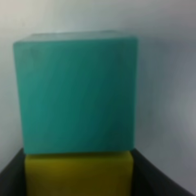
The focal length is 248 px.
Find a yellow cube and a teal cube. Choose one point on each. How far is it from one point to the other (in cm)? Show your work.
Yellow cube: at (78, 173), depth ≈ 10.3 cm
Teal cube: at (75, 92), depth ≈ 9.3 cm
Difference across the image ≈ 3.3 cm
Depth difference = 10.3 - 9.3 = 1.0 cm
Straight-line distance = sqrt(difference across the image^2 + depth difference^2) = sqrt(3.3^2 + 1.0^2) = 3.4 cm
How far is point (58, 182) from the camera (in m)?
0.105
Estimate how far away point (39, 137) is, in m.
0.096
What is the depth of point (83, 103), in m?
0.094
